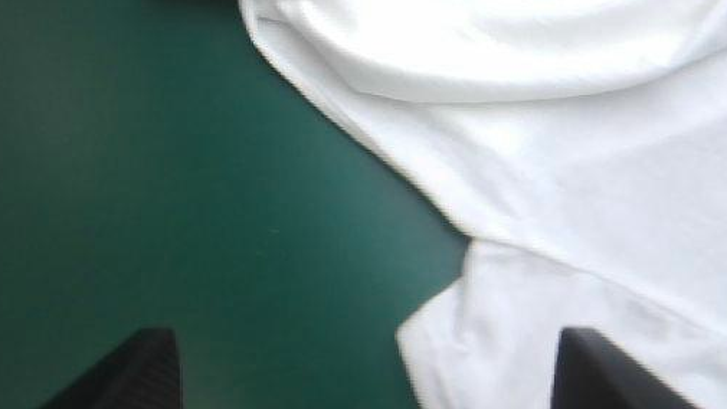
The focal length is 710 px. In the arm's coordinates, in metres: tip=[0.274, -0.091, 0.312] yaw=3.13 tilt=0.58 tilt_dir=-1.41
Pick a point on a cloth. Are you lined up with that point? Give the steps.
Cloth: pixel (593, 74)
Spot straight below the gripper: (424, 353)
Offset right in the image ≈ 0.090 m
Offset up in the image ≈ 0.134 m
Image right, in the arm's axes = (cos(yaw), sin(yaw)) = (cos(3.13), sin(3.13)) = (-1.000, 0.012)
Image up, in the arm's axes = (-sin(yaw), cos(yaw)) = (-0.012, -1.000)
Move = offset right × image right + offset up × image up = 0.090 × (-1.000, 0.012) + 0.134 × (-0.012, -1.000) = (-0.092, -0.133) m
Goal = tip + move = (0.274, -0.091) + (-0.092, -0.133) = (0.182, -0.224) m
Length of the move = √((-0.092)² + (-0.133)²) = 0.162 m
Lined up (within 0.02 m)? 0.162 ≥ 0.02, so no
